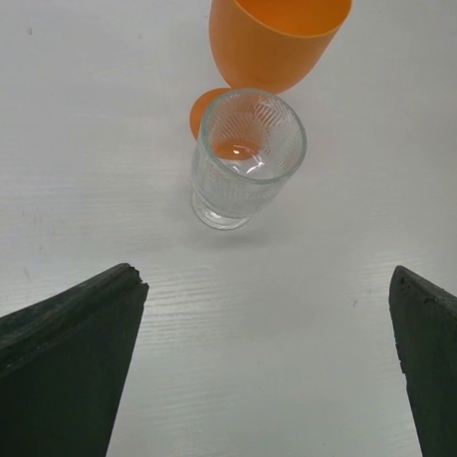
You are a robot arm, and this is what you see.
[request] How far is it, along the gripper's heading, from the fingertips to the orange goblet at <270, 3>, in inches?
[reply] 8.7 inches
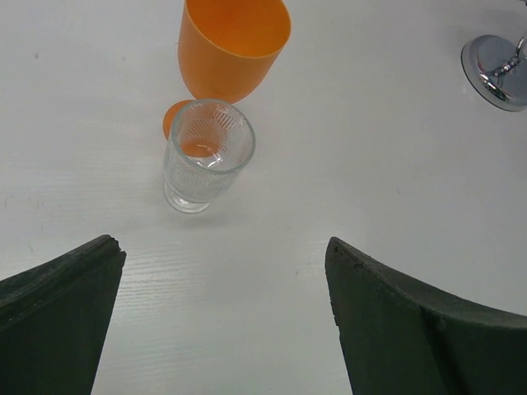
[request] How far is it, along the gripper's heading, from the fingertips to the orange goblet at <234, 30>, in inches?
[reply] 8.8 inches
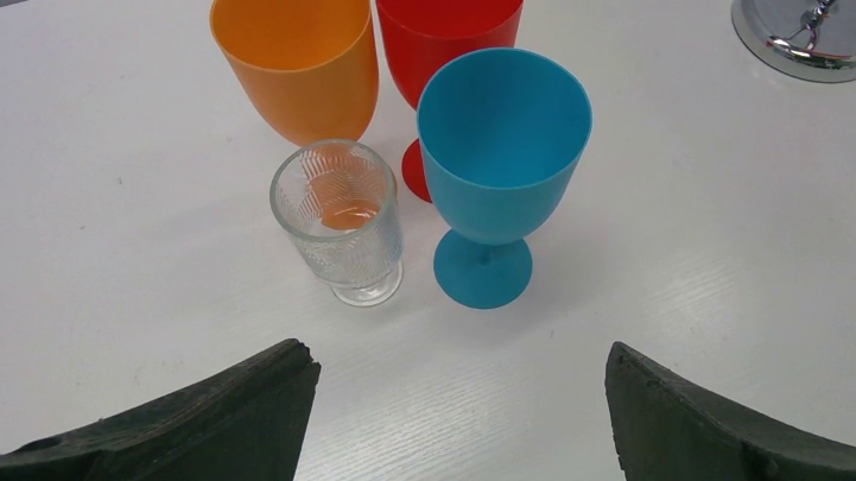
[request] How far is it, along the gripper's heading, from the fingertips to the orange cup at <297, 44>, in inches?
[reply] 8.8 inches
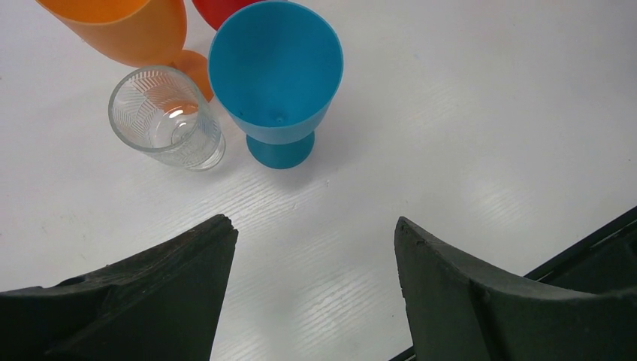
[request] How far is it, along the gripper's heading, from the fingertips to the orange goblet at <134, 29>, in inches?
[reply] 4.9 inches
